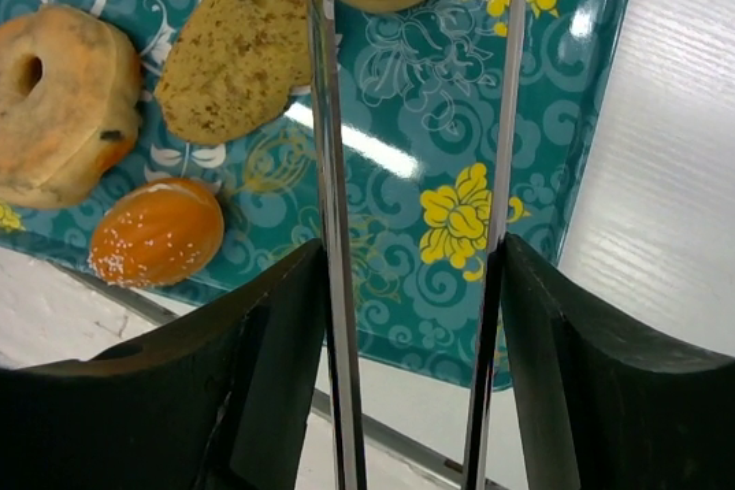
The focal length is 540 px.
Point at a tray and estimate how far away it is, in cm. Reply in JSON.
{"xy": [420, 89], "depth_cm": 27.2}
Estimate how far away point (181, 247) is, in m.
0.28
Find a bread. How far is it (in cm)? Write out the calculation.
Pixel: (67, 80)
Opposite edges: (67, 7), (67, 205)
Size in pixels = 205 - 7 = 198 px
Actual size ≈ 10.6 cm
Depth = focal length * actual size / size in pixels = 540 * 10.6 / 198 = 28.9 cm
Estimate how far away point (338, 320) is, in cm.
13.6
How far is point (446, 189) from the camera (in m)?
0.28
